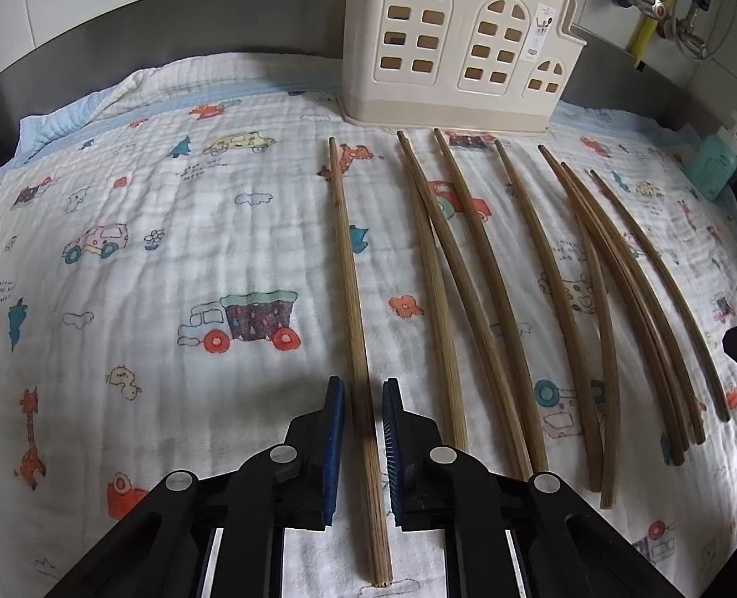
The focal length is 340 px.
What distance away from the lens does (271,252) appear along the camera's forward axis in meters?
0.158

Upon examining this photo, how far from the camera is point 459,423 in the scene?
122mm

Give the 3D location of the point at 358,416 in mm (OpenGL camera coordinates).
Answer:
(-4, -43, -121)

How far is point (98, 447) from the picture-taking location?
0.320ft

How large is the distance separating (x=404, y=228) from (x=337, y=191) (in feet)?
0.140

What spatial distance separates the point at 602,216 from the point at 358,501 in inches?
9.53

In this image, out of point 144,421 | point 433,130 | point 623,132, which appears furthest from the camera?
point 623,132

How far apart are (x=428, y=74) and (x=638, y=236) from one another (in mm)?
202

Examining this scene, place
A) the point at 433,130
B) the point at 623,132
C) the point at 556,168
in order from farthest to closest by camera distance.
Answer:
the point at 623,132 → the point at 433,130 → the point at 556,168

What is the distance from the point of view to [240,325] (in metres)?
0.136

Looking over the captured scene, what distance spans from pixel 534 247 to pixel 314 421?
0.511 feet

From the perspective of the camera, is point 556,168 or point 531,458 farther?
point 556,168

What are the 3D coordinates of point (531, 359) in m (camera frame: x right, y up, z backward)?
(0.074, -0.027, -0.141)

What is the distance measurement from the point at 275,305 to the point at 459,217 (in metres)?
0.111

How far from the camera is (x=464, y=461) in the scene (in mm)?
68

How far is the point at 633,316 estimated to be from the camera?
157mm

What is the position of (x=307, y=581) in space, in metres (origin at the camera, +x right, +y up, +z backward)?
(-0.021, -0.098, -0.087)

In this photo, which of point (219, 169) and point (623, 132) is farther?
point (623, 132)

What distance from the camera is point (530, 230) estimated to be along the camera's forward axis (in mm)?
186

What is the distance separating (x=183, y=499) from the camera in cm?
5.3

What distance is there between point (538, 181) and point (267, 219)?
187 millimetres

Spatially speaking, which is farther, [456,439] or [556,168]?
[556,168]

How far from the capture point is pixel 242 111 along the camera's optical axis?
0.754 ft
